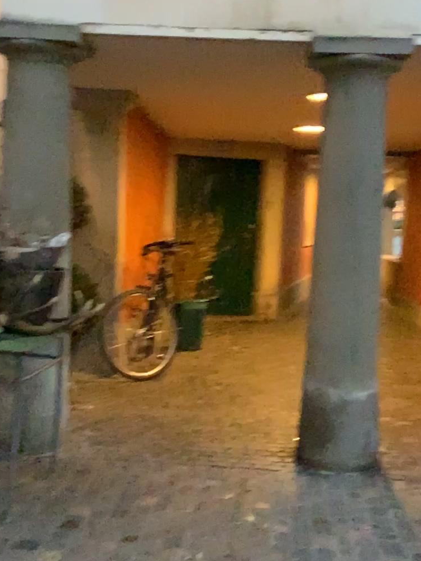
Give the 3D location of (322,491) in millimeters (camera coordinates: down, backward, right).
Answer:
(1030, -4299, 545)

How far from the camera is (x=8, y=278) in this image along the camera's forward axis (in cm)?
384

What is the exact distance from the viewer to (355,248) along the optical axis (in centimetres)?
463

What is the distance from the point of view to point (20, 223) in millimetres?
4657

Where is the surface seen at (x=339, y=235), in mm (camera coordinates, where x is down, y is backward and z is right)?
(-231, -4614, 670)

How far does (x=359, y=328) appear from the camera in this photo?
475 cm

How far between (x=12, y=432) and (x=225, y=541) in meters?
1.52

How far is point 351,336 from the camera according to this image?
4.71 m

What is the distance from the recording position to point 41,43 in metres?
4.74

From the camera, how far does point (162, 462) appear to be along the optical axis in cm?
473

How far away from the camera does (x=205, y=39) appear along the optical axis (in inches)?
179

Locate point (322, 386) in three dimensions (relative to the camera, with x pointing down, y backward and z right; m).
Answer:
(0.57, -4.71, 0.60)

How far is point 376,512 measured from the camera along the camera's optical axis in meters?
4.00

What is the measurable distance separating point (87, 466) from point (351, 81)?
7.96 ft
